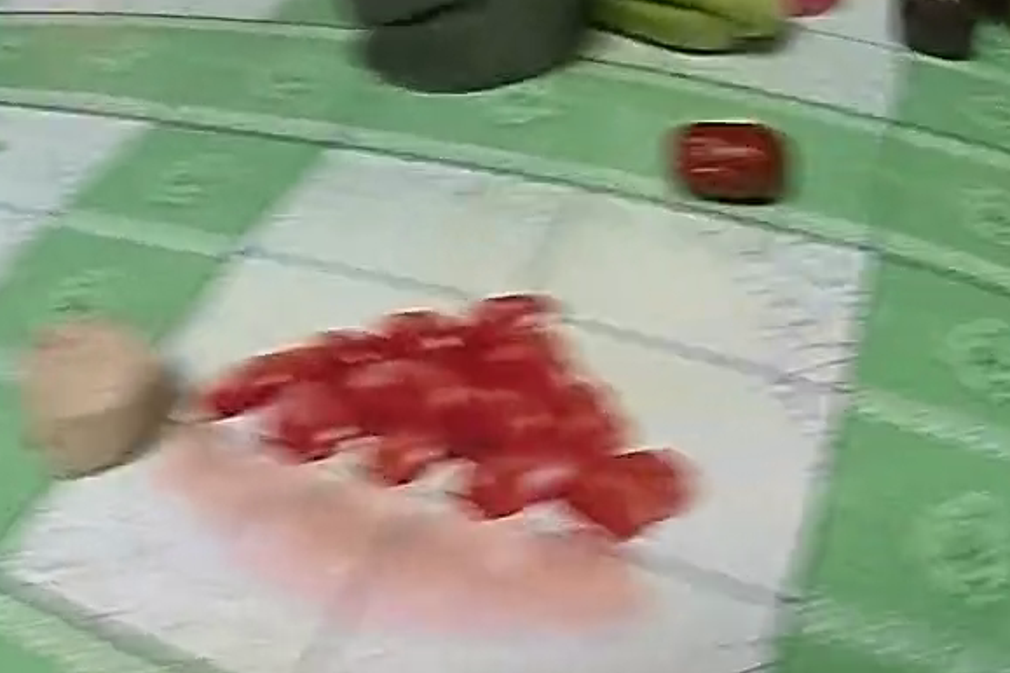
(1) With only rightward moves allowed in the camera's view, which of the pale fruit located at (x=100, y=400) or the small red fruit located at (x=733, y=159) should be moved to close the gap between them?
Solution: The pale fruit.
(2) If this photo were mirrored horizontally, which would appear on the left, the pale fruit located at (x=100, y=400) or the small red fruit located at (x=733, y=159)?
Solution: The small red fruit.
